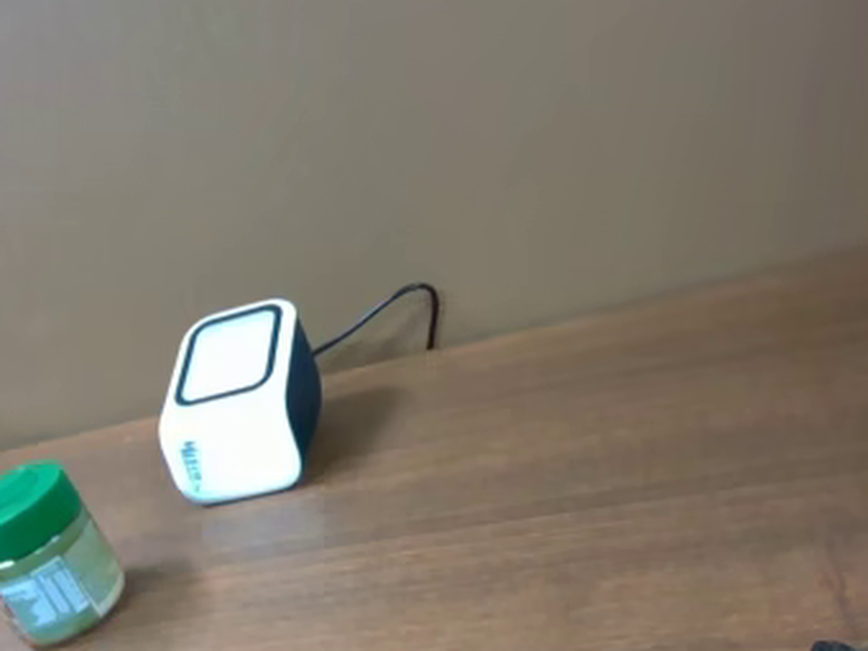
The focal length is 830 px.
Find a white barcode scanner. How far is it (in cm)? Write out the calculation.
Location: (243, 389)
Edges: (160, 418), (321, 386)
Apparent span = sqrt((321 - 160)^2 + (418 - 386)^2) = 164 px
Physical span ≈ 10.7 cm
Depth = focal length * physical span / apparent span = 830 * 10.7 / 164 = 54.2 cm
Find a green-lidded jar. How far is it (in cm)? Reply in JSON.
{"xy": [29, 539], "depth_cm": 42.8}
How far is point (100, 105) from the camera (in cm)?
60.3
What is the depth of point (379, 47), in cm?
55.7
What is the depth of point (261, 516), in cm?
50.8
